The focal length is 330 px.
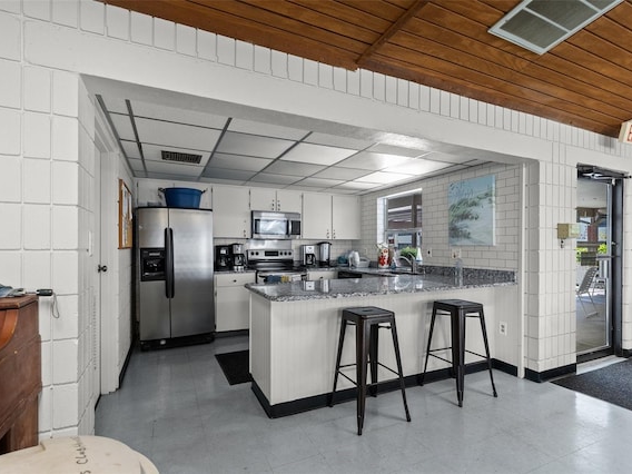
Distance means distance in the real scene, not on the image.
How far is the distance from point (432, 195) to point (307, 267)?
7.31 feet

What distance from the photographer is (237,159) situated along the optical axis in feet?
11.9

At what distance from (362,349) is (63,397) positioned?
66.3 inches

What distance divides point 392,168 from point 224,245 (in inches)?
111

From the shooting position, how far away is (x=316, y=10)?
160 cm

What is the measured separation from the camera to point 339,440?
7.11 ft

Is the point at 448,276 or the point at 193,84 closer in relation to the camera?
the point at 193,84

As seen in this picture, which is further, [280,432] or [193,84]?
[280,432]

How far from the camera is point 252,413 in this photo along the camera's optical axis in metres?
2.52

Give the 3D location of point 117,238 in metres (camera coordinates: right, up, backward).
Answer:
(-1.76, -0.02, -2.91)

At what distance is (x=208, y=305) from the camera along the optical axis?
432 cm

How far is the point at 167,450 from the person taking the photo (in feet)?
6.75

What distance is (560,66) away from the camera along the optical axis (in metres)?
2.15

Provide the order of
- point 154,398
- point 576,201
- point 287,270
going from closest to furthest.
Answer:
point 154,398
point 576,201
point 287,270

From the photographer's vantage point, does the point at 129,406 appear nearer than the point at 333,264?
Yes

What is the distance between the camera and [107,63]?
1.54 metres

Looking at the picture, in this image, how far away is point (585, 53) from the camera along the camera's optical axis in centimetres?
201

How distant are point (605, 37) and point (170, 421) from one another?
3704 millimetres

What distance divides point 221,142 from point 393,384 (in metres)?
2.72

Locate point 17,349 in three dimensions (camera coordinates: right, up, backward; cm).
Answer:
(-107, -41, -118)

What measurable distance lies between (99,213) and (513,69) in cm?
327

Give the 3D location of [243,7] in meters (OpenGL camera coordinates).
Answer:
(-0.35, 1.10, -1.58)

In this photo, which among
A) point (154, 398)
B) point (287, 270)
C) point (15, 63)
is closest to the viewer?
point (15, 63)
